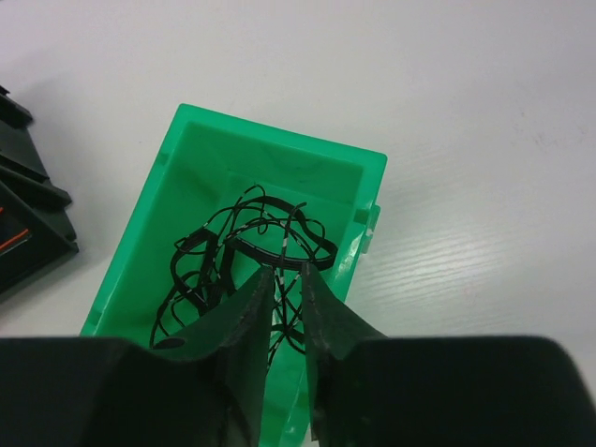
(1) I'd like the distance from the camera to the spot at x=126, y=212. Answer in inches. No need to be exact. Answer in JSON.
Solution: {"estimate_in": 11}
(2) Which is the more distant of the spot at x=204, y=234 and the spot at x=284, y=29? Answer in JSON.
Solution: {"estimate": "spot at x=284, y=29"}
(3) Need to know the nearer one: the spot at x=49, y=229 or the spot at x=383, y=349. Answer in JSON.
Solution: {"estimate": "spot at x=383, y=349"}
